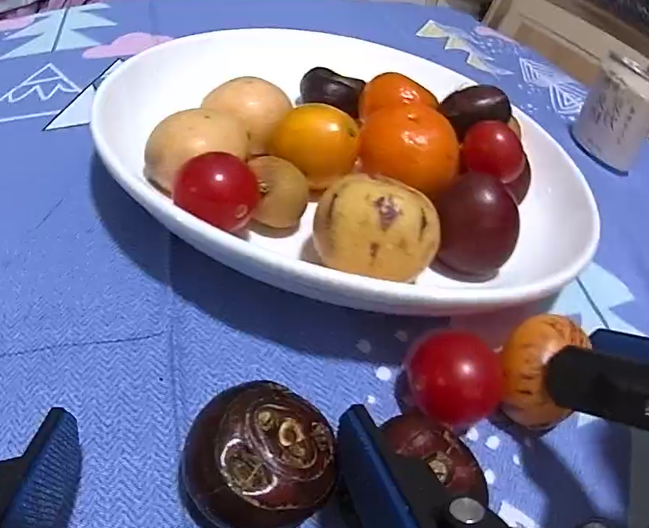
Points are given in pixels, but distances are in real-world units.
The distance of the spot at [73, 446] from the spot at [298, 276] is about 7.7 cm.
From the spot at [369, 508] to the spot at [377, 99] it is 19.9 cm.
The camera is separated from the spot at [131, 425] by 12.9 cm.
